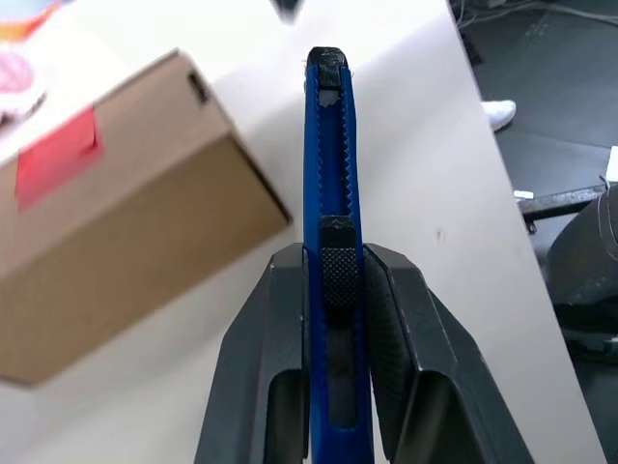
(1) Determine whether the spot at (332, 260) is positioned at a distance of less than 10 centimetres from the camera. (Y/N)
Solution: Y
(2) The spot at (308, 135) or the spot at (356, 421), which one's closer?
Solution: the spot at (356, 421)
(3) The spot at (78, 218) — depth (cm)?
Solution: 15.1 centimetres
